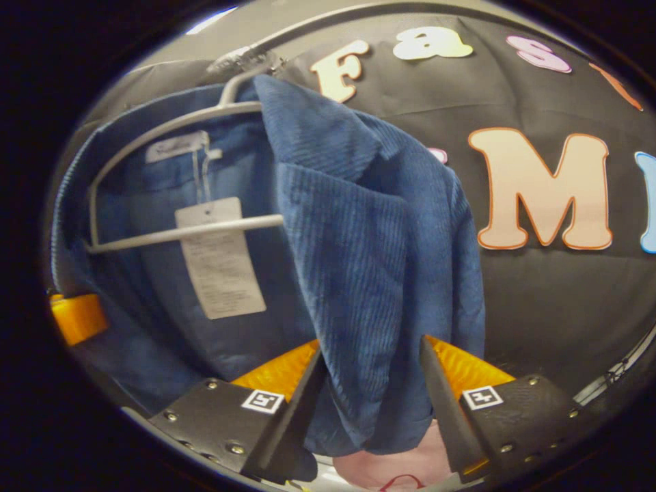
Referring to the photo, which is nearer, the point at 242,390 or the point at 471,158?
the point at 242,390

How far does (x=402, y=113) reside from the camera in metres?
0.463

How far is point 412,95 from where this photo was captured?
423 millimetres

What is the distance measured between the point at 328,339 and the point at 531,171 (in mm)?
495

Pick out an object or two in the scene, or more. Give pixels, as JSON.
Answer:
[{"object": "white wire hanger", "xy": [172, 231]}]

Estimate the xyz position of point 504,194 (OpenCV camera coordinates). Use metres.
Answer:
(0.357, -0.128, 0.330)

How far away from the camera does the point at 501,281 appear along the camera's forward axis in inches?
14.26

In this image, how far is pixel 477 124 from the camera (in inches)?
13.00

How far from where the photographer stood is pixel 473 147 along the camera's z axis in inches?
13.93

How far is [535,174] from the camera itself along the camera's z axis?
0.873ft

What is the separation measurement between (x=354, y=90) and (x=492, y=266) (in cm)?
71.9

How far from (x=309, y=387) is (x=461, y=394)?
69 mm

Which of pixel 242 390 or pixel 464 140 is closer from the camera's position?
pixel 242 390

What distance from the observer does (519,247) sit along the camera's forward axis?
1.072 ft

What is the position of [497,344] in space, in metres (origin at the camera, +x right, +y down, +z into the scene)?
(0.405, 0.285, 0.367)

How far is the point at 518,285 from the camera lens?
332 mm

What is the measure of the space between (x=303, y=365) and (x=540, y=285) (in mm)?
506

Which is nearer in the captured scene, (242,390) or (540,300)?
(242,390)
